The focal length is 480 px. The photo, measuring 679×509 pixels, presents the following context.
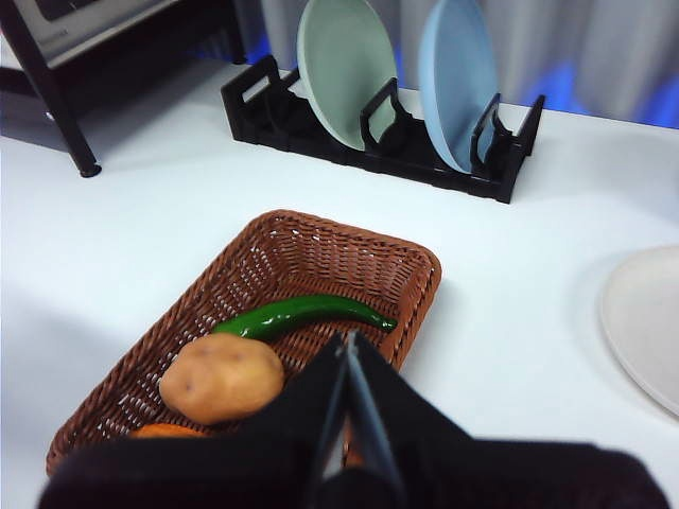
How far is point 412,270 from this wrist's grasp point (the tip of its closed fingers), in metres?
0.31

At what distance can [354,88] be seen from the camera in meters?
0.65

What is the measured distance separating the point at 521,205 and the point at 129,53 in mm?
570

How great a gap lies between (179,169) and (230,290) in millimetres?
306

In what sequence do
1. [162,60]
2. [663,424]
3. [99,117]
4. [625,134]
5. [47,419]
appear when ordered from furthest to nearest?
[99,117] → [162,60] → [625,134] → [47,419] → [663,424]

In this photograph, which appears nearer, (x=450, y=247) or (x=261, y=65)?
(x=450, y=247)

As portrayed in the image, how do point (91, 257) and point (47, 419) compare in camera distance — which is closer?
point (47, 419)

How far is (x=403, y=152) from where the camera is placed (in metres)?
0.65

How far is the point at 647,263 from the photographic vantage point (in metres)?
0.47

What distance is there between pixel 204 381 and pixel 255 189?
342 mm

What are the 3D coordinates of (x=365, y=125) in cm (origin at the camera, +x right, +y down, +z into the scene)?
(2.3, -16.4, 61.6)

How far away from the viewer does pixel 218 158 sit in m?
0.69

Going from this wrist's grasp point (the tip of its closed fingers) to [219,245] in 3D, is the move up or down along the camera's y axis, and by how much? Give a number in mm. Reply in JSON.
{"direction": "up", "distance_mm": 35}

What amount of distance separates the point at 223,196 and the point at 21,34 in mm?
276

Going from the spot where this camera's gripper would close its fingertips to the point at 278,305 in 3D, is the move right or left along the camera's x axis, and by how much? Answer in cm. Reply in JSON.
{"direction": "left", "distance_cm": 6.1}

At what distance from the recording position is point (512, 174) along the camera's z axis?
1.835 ft

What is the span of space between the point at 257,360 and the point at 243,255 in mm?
136

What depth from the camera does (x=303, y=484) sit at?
0.227 ft

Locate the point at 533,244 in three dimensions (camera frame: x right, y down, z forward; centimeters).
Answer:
(20.4, -0.9, 52.9)

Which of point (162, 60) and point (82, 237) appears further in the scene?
point (162, 60)

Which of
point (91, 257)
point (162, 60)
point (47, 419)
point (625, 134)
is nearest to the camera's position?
point (47, 419)

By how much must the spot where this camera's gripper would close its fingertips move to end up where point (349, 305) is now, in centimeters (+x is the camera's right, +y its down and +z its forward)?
(0.2, 2.2, 29.8)

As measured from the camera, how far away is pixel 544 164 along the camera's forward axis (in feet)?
2.08

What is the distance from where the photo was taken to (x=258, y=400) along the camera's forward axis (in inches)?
13.62

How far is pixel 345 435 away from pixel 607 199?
56.0cm

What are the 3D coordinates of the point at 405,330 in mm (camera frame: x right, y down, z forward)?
(45, 61, 374)

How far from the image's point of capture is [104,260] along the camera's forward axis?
0.55m
